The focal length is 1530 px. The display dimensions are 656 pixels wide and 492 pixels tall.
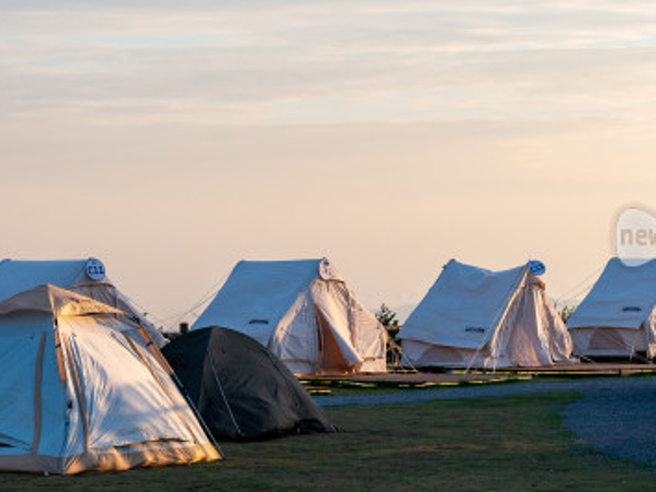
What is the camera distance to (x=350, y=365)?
3586cm

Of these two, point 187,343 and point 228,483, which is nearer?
point 228,483

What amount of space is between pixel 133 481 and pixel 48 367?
182 cm

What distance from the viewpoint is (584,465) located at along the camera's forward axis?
15054 millimetres

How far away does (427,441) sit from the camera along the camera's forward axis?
59.9ft

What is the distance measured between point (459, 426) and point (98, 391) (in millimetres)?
6532

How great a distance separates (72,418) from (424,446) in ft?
14.4

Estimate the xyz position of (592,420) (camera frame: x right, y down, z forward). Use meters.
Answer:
(3.60, 2.38, 20.99)

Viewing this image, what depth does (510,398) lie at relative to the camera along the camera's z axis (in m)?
26.2

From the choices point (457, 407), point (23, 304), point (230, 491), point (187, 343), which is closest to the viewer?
point (230, 491)

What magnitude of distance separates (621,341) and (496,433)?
25851mm

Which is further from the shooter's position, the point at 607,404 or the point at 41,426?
the point at 607,404

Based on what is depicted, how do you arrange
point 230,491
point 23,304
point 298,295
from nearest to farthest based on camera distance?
point 230,491 < point 23,304 < point 298,295

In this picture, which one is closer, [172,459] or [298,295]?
[172,459]

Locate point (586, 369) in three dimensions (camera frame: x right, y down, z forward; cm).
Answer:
(634, 302, 3780)

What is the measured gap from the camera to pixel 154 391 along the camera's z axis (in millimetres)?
16214

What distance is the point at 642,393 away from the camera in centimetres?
2736

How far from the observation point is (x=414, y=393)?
2942cm

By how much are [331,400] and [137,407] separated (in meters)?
11.9

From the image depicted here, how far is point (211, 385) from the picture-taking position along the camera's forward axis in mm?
18759

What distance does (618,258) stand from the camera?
46131mm

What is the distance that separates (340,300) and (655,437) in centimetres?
1856

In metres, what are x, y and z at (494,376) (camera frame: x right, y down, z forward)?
(3.75, 2.94, 34.69)
